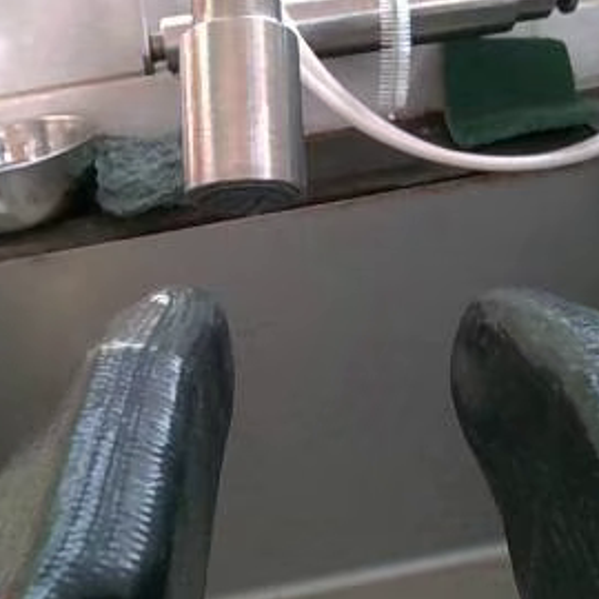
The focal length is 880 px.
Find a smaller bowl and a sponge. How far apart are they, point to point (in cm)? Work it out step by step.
Smaller bowl: at (3, 178), depth ≈ 37.9 cm
Sponge: at (511, 87), depth ≈ 42.3 cm
Offset across the image ≈ 23.5 cm
Depth offset = 42.3 − 37.9 = 4.4 cm
Straight-line distance = √(offset across the image² + depth offset²) = √(23.5² + 4.4²) = 23.9 cm
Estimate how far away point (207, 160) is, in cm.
16.8
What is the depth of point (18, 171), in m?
0.380
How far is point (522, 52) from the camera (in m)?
0.430
